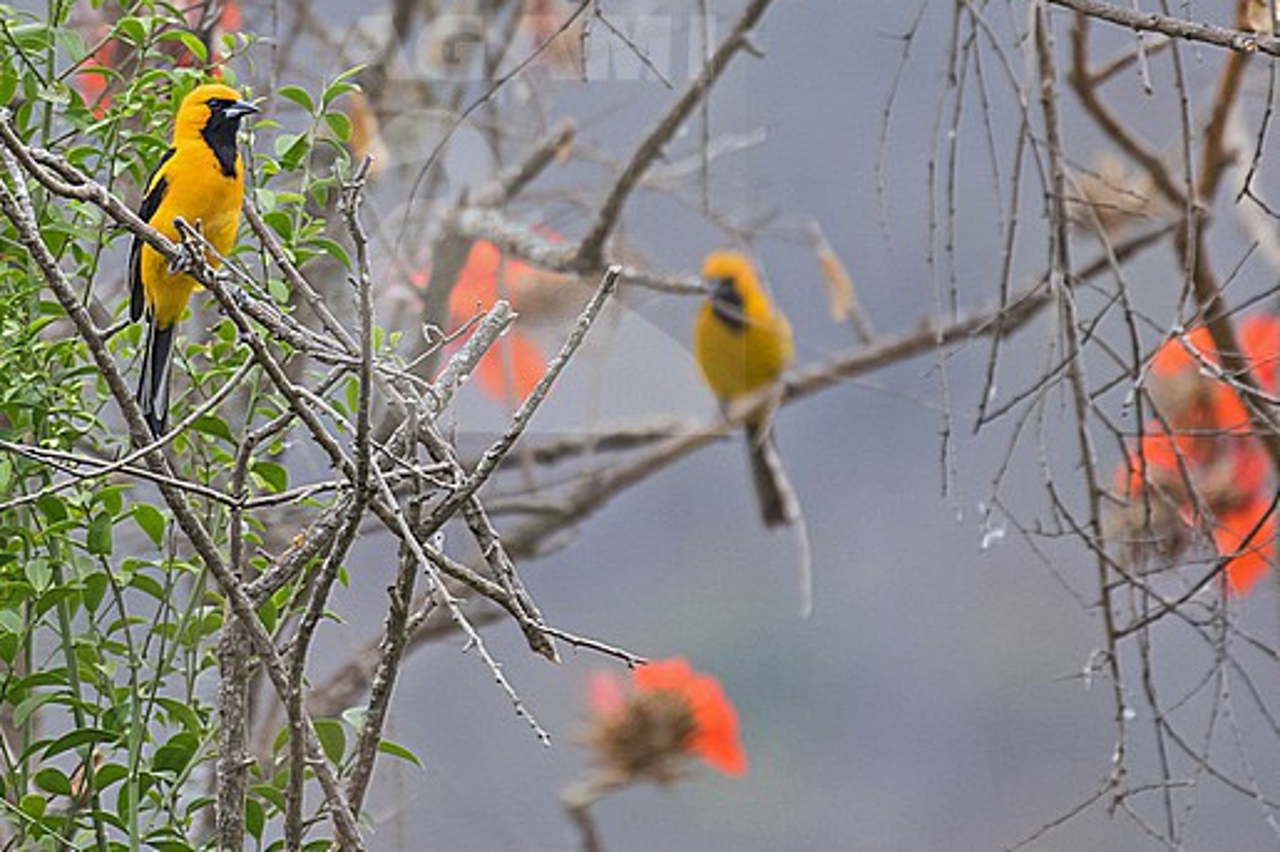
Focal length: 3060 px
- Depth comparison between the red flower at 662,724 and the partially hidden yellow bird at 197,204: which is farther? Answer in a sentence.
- The red flower is farther.
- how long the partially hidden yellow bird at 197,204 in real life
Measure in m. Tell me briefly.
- Somewhere around 0.18 m.
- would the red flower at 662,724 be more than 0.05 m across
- Yes
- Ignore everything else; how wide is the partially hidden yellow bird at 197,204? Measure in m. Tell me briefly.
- Best guess: 0.05 m.
